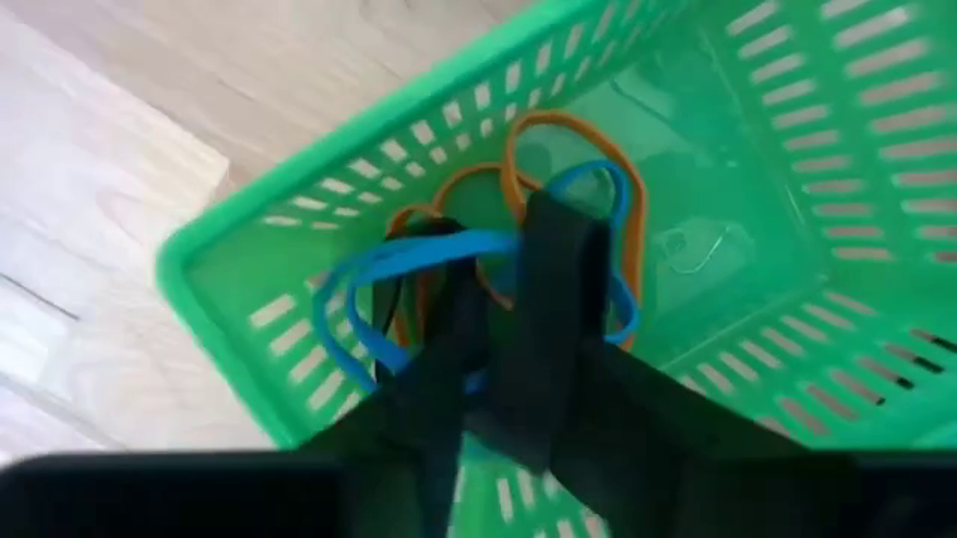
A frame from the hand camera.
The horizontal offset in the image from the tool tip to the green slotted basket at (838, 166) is 8.3 cm right.
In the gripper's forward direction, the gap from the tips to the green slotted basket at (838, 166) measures 3.0 cm.
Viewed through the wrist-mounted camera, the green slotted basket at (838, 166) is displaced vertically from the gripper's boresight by 3.6 cm up.
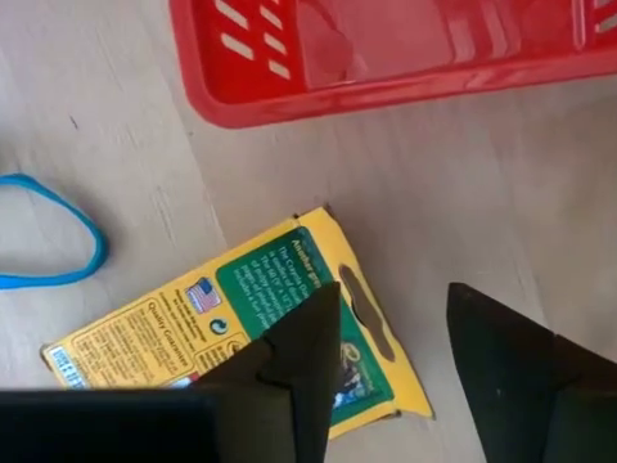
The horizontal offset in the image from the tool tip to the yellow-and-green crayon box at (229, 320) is 5.2 cm left.
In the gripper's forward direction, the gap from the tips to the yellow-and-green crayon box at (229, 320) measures 1.8 cm.
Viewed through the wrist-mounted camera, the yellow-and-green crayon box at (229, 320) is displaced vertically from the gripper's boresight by 1.8 cm down.
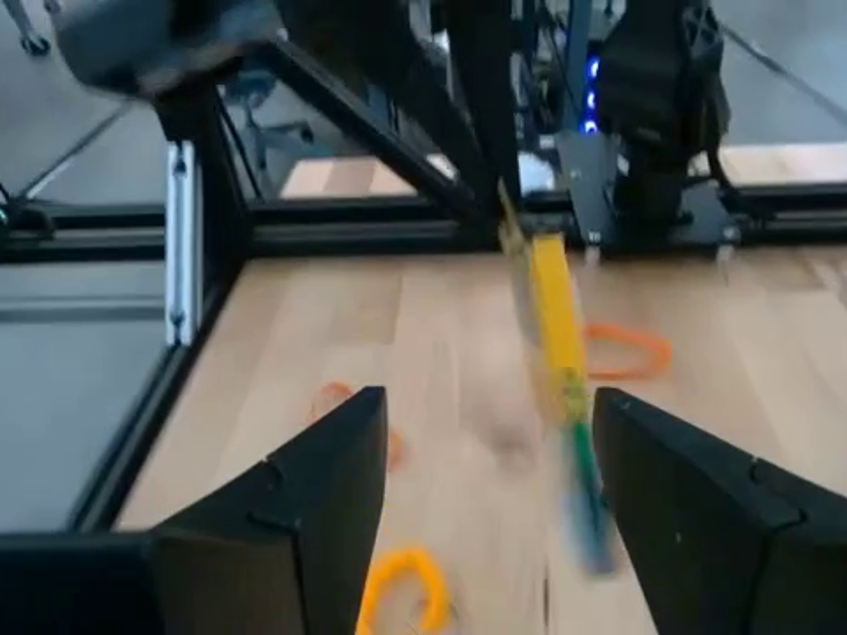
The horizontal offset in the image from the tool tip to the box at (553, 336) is 2.0 cm right.
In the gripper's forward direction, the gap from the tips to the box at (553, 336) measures 5.3 cm.
